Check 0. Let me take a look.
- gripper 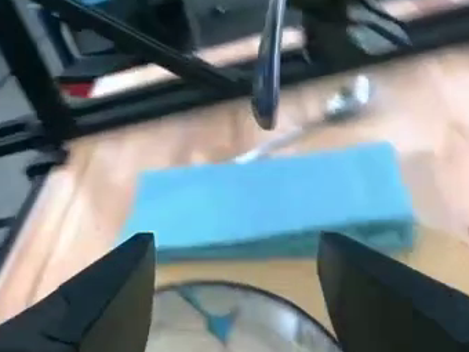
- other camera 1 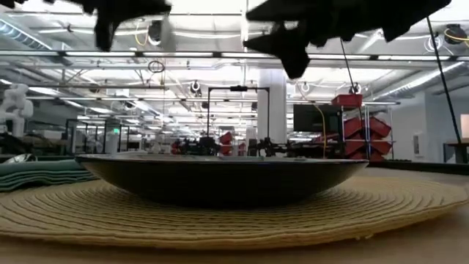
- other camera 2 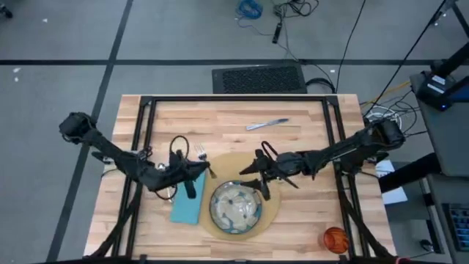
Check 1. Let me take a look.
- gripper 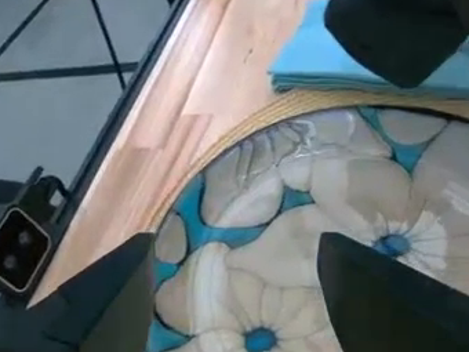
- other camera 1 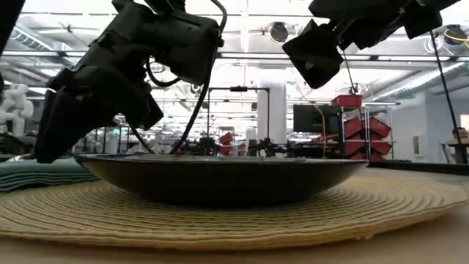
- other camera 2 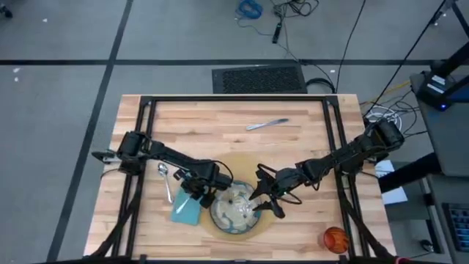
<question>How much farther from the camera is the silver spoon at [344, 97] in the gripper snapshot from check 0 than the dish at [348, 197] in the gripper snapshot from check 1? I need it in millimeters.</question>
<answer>213 millimetres.</answer>
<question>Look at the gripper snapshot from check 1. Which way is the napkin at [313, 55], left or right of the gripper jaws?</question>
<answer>Right.</answer>
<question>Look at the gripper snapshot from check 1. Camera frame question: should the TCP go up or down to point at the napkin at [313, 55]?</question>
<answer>Up.</answer>
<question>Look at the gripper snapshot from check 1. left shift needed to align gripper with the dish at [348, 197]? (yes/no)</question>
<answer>No.</answer>
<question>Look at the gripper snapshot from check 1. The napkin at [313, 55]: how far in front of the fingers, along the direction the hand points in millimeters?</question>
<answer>About 250 millimetres.</answer>
